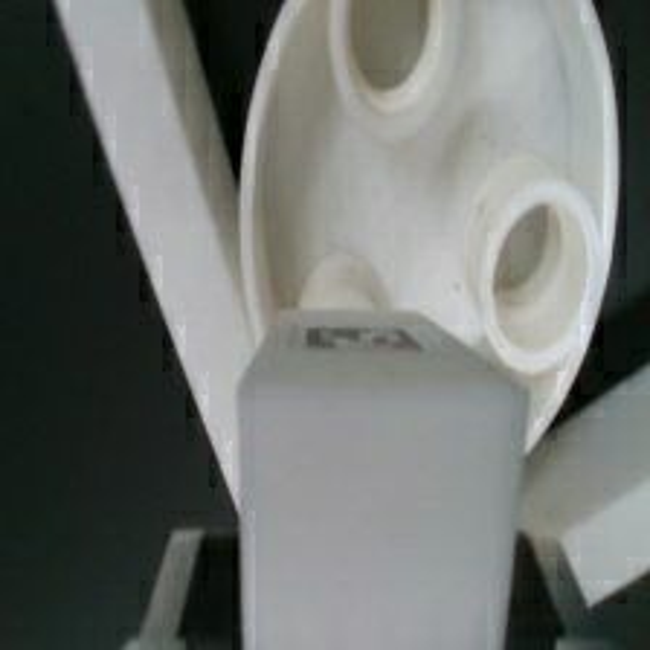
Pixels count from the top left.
The surface at (24, 56) sits 14.3 cm from the camera.
The depth of the surface at (486, 280) is 13.1 cm.
From the viewpoint of this photo, the surface at (117, 442) is 17.3 cm away.
Seen from the camera, the surface at (204, 486) lies further off than the surface at (561, 309) by about 3.8 cm.
Between the surface at (561, 309) and the surface at (486, 280), the distance is 2.7 cm.
The surface at (529, 300) appears at a camera distance of 14.8 cm.
